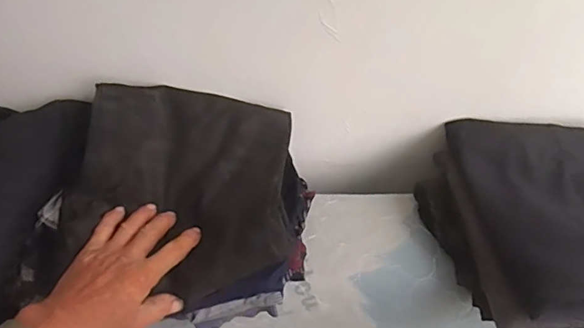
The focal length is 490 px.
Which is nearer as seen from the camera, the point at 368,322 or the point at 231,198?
the point at 231,198

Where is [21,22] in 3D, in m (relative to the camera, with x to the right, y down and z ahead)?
(-0.312, -0.164, 0.565)

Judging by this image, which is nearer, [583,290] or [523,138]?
[583,290]

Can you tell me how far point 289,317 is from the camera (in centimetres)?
60.8

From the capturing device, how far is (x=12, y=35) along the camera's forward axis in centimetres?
58.0

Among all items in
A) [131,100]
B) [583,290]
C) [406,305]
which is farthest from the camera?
[406,305]

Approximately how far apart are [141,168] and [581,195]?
0.503m

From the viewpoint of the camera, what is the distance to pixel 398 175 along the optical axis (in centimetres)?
71.6

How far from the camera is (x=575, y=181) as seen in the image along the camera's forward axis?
58.3 centimetres

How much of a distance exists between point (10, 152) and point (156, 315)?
0.254m

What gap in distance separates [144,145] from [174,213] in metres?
0.084

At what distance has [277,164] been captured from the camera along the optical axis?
0.532 meters

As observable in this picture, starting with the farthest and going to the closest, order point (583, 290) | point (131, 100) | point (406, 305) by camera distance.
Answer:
point (406, 305), point (131, 100), point (583, 290)

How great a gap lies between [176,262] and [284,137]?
18.7 centimetres

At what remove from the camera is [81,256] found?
19.15 inches

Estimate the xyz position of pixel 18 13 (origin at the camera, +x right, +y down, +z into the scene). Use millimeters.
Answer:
(-309, -170, 555)

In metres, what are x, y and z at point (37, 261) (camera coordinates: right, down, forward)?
(-0.283, 0.109, 0.548)

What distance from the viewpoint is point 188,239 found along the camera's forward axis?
51.5 centimetres

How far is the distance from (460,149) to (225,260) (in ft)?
1.101

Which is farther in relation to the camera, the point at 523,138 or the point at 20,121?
the point at 523,138

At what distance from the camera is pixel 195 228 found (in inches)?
21.04

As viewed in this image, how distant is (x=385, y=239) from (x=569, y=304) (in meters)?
0.217

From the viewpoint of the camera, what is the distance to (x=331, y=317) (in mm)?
615
